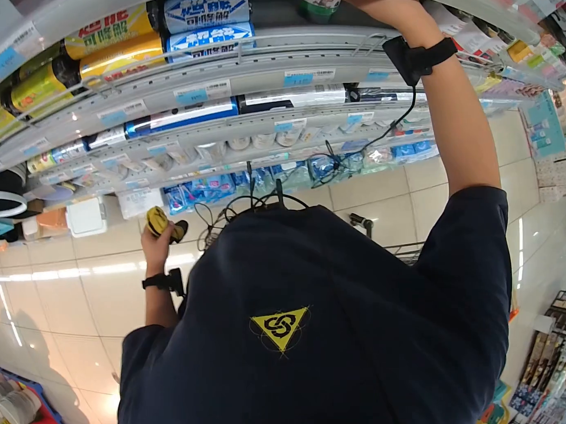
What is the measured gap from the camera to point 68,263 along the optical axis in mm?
1339

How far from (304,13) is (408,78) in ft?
0.645

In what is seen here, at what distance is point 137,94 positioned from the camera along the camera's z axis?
0.284 m

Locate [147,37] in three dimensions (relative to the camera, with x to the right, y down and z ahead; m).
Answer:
(-0.169, -0.221, 0.228)

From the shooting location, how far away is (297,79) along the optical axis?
33.3 centimetres

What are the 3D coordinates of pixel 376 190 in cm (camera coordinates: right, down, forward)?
(62.1, -13.6, 157.7)

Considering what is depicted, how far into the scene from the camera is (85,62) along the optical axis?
8.53 inches

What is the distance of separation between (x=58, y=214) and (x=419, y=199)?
233.0cm

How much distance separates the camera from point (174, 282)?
0.542 metres

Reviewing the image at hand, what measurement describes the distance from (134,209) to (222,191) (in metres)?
0.445

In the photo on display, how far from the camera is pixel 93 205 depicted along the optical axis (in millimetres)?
917

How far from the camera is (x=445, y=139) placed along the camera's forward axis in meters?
0.261

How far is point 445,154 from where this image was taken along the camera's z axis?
0.905 feet

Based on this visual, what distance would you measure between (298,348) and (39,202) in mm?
1219

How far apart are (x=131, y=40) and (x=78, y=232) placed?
44.10 inches

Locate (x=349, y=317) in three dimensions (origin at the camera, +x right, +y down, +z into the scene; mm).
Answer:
(65, 104, 225)

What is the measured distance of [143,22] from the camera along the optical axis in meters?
0.202
